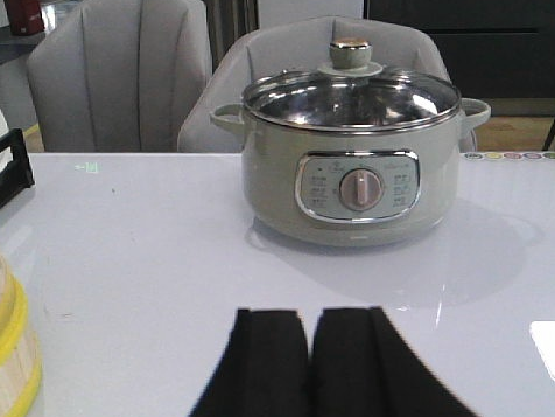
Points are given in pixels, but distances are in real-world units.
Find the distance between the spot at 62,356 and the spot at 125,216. Around 243 mm
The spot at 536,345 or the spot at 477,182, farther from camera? The spot at 477,182
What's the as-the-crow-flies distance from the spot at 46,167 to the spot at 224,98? Around 300 mm
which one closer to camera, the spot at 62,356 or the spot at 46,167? The spot at 62,356
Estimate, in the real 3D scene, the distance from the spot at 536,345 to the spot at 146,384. Around 311 mm
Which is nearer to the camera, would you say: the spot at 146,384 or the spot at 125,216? The spot at 146,384
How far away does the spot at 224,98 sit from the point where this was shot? Around 967 mm
